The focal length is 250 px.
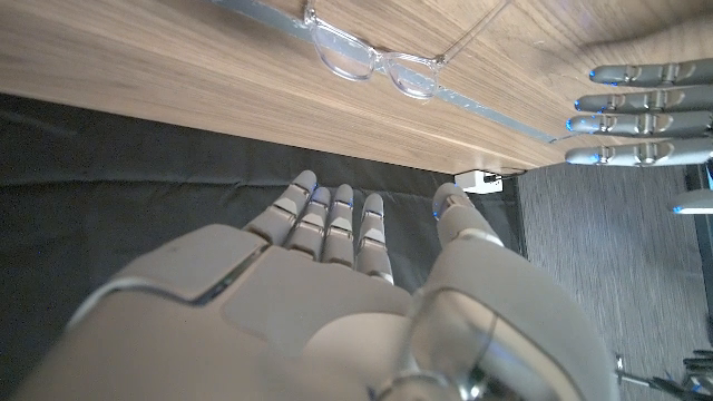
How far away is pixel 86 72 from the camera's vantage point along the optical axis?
0.846 ft

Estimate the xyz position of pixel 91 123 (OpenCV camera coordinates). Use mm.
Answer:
(-364, -108, 335)

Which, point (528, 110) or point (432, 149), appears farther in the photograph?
point (432, 149)

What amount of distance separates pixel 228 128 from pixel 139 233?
0.188 meters

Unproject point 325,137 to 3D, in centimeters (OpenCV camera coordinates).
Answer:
(-6.3, -11.9, 44.5)

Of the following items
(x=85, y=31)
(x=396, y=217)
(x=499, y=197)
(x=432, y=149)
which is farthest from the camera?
(x=499, y=197)

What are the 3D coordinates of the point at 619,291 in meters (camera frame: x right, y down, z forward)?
(1.454, 0.426, 1.389)

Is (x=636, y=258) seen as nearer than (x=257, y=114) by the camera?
No

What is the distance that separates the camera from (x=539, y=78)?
29.3cm

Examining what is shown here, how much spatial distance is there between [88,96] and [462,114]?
48.6cm

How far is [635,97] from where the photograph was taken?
0.230 metres

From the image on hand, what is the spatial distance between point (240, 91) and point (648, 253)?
1950 millimetres

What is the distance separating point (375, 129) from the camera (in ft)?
1.373

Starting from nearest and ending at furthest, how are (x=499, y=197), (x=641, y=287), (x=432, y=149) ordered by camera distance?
(x=432, y=149) < (x=499, y=197) < (x=641, y=287)

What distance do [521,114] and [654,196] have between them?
1567mm

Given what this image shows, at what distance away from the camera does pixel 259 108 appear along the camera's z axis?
1.108 feet

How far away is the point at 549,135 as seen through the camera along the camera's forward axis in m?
0.472

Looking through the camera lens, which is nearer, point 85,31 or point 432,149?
point 85,31

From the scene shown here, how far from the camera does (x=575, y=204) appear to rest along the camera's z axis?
158.3 centimetres

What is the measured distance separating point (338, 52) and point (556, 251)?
200.9 cm

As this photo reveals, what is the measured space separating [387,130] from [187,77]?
280 mm

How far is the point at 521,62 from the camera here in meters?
0.264

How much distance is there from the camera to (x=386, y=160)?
588mm
